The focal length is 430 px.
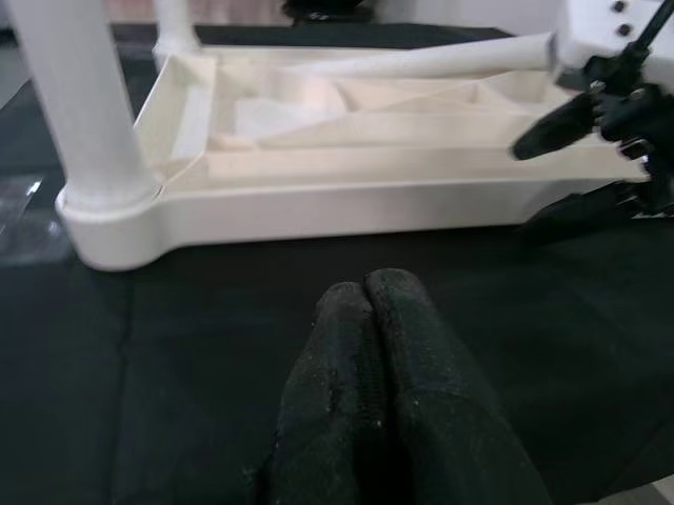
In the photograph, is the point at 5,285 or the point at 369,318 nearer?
the point at 369,318

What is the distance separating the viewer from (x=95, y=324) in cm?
20.8

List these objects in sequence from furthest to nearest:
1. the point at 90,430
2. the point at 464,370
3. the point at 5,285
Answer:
the point at 5,285 → the point at 90,430 → the point at 464,370

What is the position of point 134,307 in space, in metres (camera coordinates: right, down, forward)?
(-0.105, 0.028, 0.218)

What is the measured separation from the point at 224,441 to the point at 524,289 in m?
0.179

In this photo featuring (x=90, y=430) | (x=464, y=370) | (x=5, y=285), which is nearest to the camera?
(x=464, y=370)

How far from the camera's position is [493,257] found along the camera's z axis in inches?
10.42

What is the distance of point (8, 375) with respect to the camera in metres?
0.184

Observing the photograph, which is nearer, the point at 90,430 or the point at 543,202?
the point at 90,430

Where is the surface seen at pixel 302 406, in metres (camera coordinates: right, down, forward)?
(-0.005, 0.022, 0.060)

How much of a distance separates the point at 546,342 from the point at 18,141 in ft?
1.342

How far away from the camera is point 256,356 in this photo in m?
0.200

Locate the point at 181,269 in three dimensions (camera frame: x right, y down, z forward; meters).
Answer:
(-0.090, 0.010, 0.241)

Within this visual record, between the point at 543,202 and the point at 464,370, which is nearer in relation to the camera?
the point at 464,370

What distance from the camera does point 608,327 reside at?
9.07 inches

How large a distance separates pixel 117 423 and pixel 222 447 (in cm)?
4.4

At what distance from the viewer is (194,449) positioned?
0.541ft

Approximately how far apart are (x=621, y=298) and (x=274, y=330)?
200 mm

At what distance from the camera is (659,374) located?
21.2 cm

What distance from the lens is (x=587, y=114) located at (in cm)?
23.4

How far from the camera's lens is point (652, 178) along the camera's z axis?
21.8 cm

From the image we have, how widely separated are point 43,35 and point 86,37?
0.050 ft

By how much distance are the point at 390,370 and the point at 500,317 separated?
182mm
